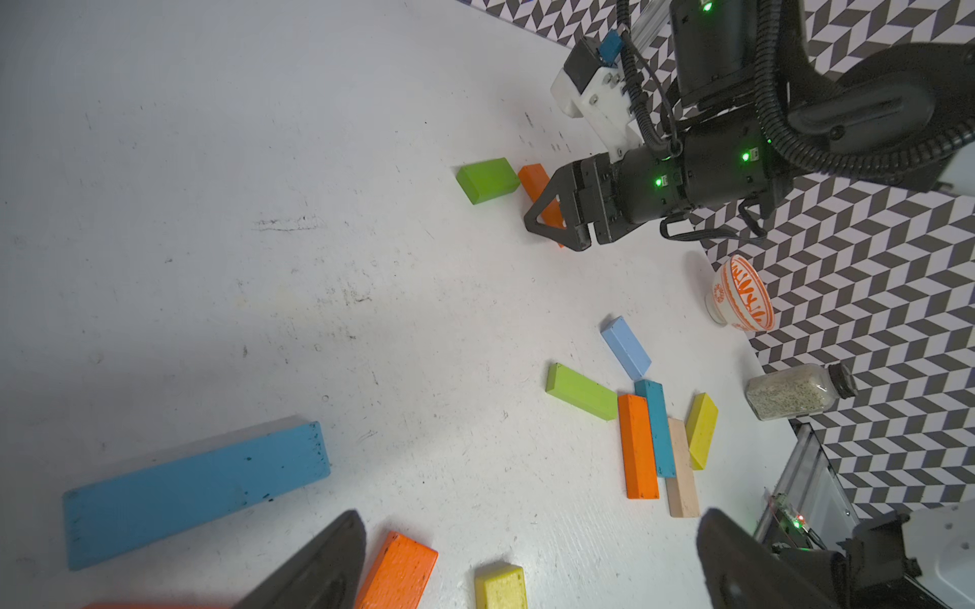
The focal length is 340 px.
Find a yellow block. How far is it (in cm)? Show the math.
Pixel: (501, 585)
Edge pixels: (474, 585), (525, 585)
Size in pixels = 525 − 474 = 51 px
Actual size ≈ 3.2 cm
Distance from the camera = focal length × actual size ÷ size in pixels = 340 × 3.2 ÷ 51 = 21.3 cm
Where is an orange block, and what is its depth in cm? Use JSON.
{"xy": [395, 573], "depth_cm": 18.2}
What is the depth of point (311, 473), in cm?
17.4
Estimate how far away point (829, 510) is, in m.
0.503
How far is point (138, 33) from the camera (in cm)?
21.3
